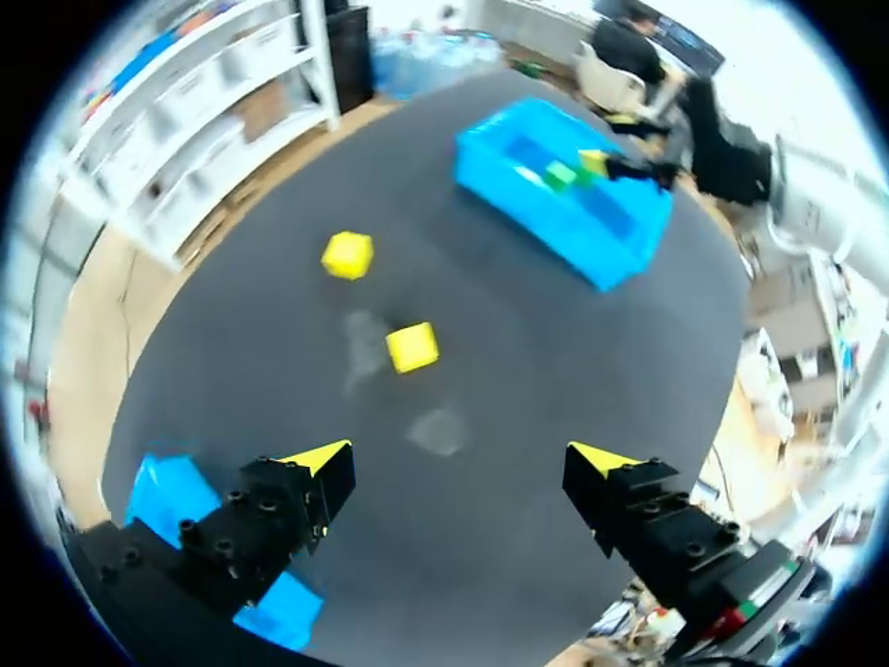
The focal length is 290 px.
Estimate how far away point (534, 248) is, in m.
0.307
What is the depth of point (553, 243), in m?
0.296
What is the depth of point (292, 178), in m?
0.295
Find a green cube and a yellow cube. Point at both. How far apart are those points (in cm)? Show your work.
Green cube: at (560, 177), depth ~ 29.6 cm
Yellow cube: at (411, 346), depth ~ 23.7 cm
Difference across the image ~ 25.6 cm
Depth difference = 29.6 - 23.7 = 5.9 cm
Straight-line distance = sqrt(difference across the image**2 + depth difference**2) = sqrt(25.6**2 + 5.9**2) = 26.3 cm
